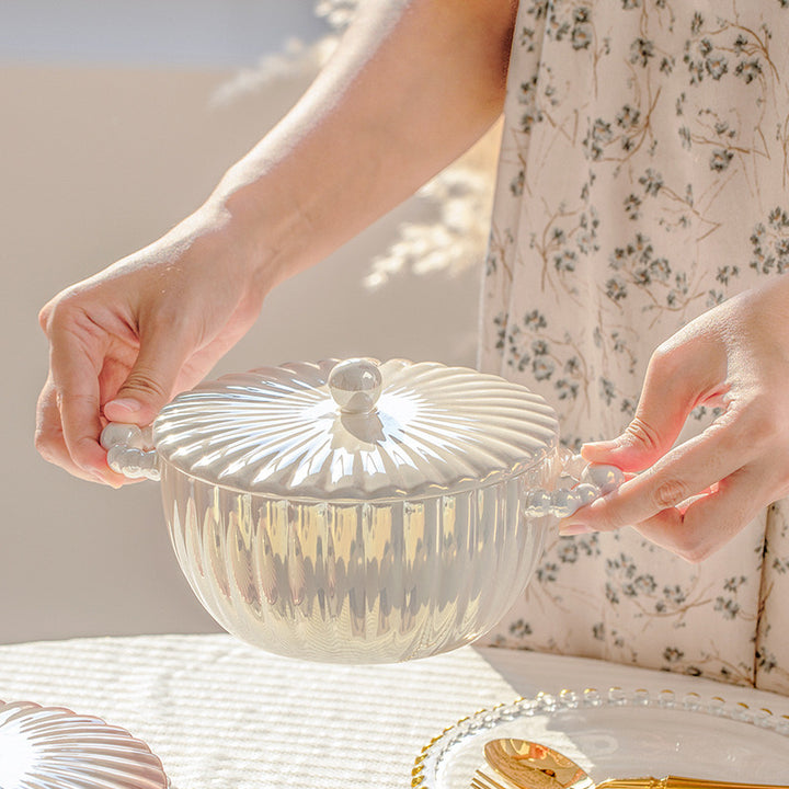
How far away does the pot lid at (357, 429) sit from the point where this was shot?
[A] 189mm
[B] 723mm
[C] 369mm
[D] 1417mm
B
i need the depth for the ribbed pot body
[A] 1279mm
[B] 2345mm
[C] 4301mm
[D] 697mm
D
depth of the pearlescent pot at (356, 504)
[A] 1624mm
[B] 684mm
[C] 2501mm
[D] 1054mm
B
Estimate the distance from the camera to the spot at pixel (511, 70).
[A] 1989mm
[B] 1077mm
B
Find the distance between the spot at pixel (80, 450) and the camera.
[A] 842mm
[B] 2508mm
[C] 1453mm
A
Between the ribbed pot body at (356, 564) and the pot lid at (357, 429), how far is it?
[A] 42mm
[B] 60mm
B
